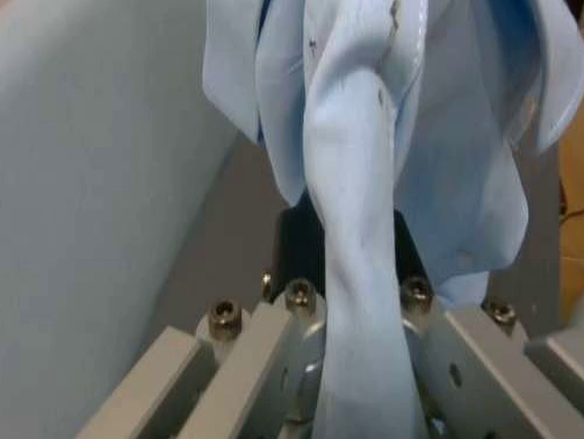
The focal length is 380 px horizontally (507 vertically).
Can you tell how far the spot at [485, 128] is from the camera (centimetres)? Approximately 14.9 cm.
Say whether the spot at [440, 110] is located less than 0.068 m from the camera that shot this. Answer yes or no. no
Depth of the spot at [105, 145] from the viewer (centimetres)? Somewhere near 57.1 cm.
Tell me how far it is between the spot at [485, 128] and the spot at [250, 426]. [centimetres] That's roughly 13.0 cm.
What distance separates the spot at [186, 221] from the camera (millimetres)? About 733 mm.
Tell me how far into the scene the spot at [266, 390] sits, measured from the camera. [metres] Roughly 0.075 m from the viewpoint.
